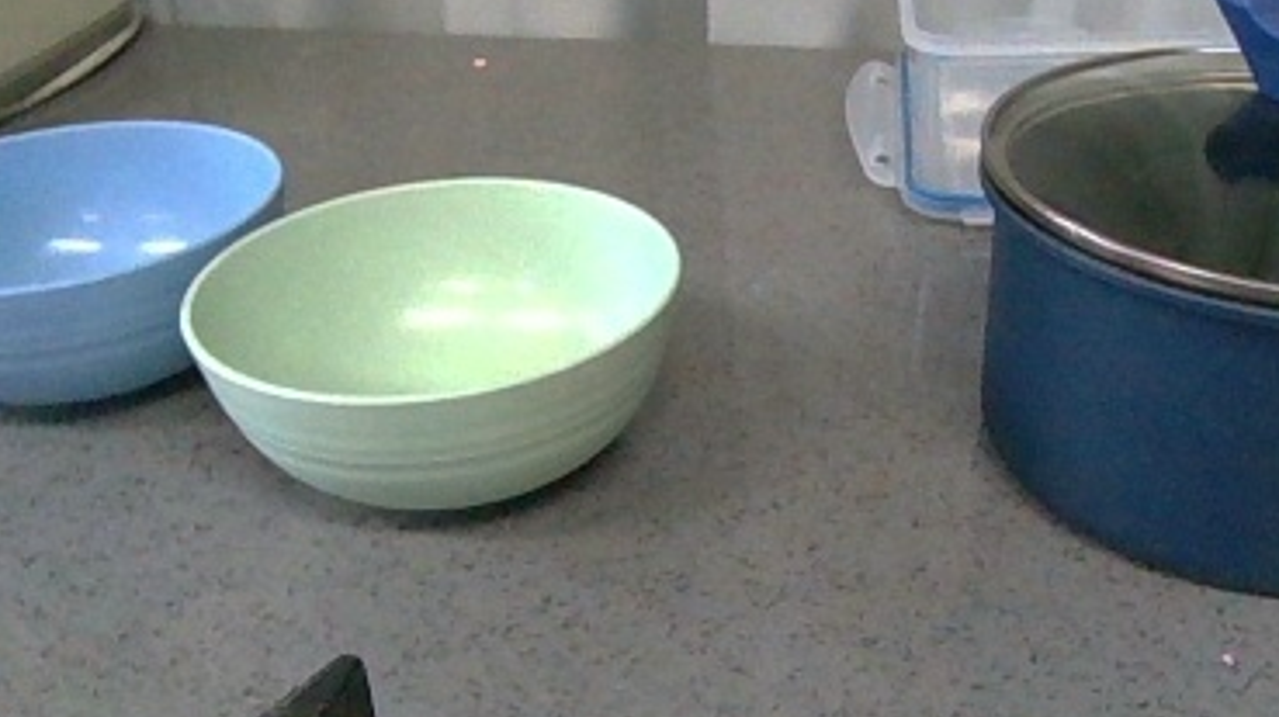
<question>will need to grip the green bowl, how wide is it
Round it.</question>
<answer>Around 13 cm</answer>
